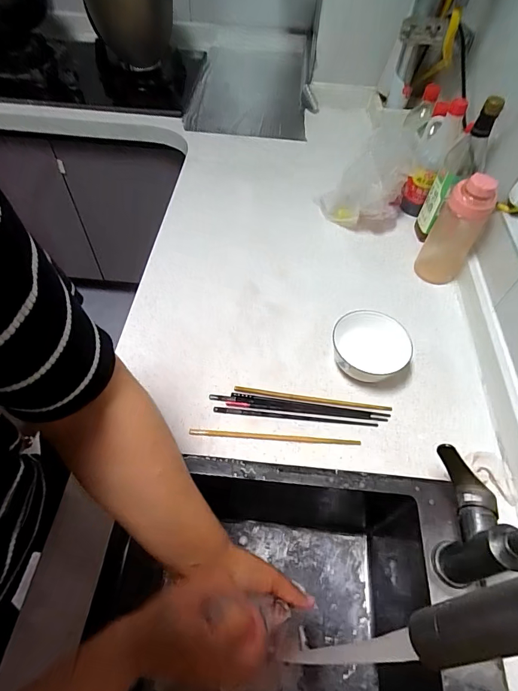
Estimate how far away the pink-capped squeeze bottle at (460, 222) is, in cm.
67.6
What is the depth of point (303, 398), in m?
0.579
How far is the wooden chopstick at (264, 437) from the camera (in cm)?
53.6
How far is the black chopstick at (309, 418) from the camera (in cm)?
55.5
